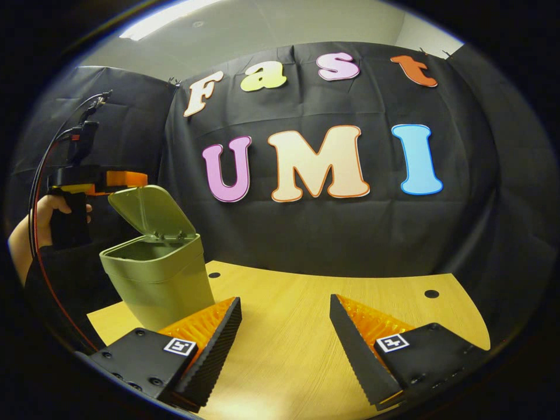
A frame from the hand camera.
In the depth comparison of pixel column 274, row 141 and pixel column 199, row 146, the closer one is pixel column 274, row 141.
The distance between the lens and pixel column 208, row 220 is 83.6 cm.
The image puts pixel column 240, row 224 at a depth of 76.8 cm.
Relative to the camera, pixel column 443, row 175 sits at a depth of 45.0 cm.
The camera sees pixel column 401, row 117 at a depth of 49.6 cm.
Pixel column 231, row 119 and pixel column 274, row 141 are 27.3 cm apart.
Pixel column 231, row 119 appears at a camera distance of 74.8 cm.
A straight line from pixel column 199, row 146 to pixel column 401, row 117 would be 90.7 cm long.
